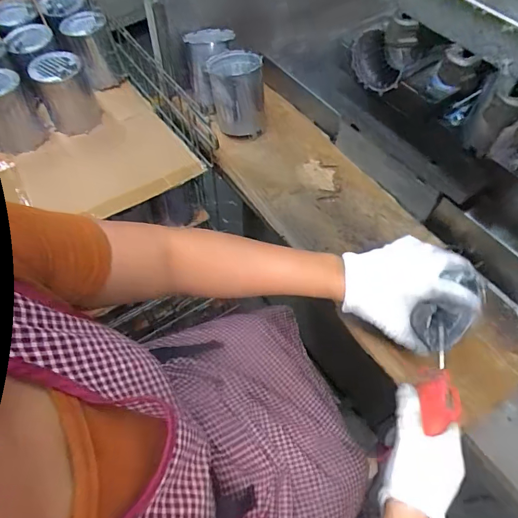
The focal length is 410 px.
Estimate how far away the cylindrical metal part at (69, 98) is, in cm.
75.3
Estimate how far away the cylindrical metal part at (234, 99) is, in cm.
74.2
